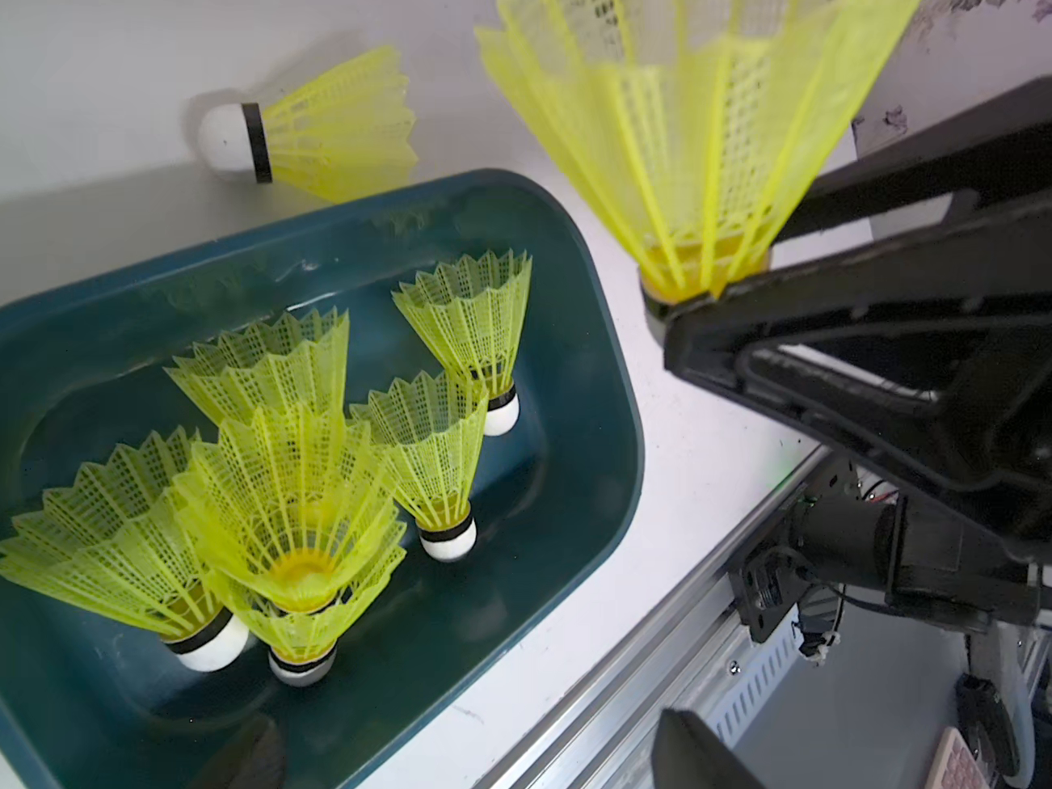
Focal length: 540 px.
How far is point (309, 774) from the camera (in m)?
0.18
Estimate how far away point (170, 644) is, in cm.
18.6
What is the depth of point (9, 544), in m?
0.16
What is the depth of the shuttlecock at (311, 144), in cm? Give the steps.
Physical span ≈ 7.2 cm
Opposite edges: (234, 173), (409, 109)
Span in the image = √((409 - 234)² + (173 - 109)²) = 186 px
Distance from the camera = focal length · physical span / span in the image = 540 · 7.2 / 186 = 20.9 cm
